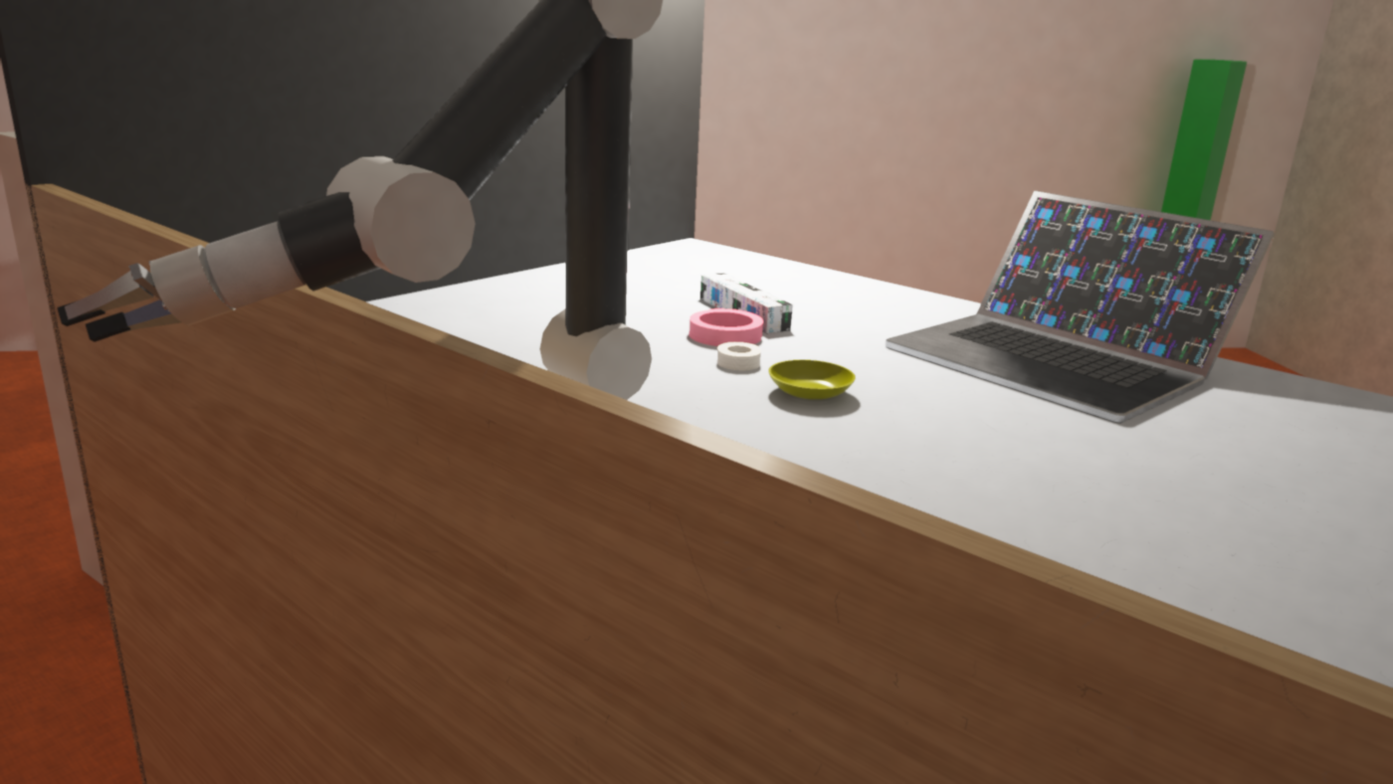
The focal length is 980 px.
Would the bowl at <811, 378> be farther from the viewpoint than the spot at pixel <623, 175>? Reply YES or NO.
YES.
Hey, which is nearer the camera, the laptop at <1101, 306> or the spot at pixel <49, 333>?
The laptop at <1101, 306>.
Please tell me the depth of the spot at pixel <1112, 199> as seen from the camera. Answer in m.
~4.16m.
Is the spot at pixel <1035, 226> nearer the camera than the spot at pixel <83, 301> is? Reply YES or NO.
NO.
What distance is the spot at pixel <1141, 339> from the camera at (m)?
~1.34m.
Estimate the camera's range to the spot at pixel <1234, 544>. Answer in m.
~0.87m.
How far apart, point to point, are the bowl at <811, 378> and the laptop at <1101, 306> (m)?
~0.48m.
